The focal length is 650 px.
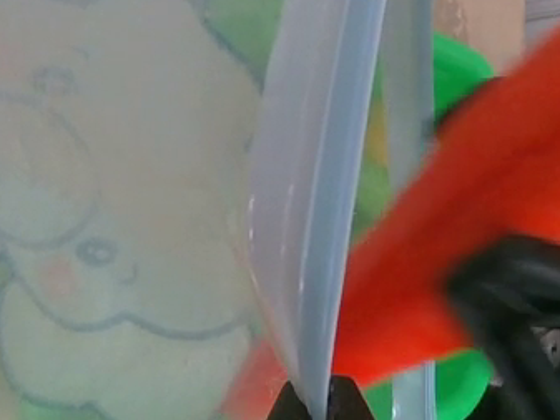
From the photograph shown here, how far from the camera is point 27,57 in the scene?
0.319m

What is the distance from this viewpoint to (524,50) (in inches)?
29.28

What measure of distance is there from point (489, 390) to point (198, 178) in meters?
0.322

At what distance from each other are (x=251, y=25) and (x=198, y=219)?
0.131m

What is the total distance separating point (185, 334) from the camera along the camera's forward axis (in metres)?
0.374

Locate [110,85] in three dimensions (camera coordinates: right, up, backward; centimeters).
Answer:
(-9.1, 6.7, -35.2)

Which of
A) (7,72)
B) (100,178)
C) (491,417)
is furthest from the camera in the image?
(491,417)

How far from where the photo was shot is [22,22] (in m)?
0.316

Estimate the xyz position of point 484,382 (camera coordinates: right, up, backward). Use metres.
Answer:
(0.152, -0.128, -0.478)

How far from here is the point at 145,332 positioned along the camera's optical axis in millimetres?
359

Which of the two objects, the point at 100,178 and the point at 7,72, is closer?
the point at 7,72

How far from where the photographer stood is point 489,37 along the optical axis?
0.680 meters

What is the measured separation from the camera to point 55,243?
33.2 cm

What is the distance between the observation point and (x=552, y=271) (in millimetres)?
84

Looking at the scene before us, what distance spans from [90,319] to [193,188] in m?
0.097

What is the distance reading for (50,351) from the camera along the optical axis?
0.329 metres

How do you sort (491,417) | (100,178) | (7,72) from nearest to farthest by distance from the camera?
(7,72), (100,178), (491,417)

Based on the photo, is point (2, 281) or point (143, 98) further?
point (143, 98)

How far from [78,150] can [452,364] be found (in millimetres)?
319

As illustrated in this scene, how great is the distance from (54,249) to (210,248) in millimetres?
99

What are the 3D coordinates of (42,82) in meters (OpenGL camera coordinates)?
(-0.118, 0.064, -0.325)

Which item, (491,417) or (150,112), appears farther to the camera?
(491,417)

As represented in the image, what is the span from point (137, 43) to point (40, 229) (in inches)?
4.52
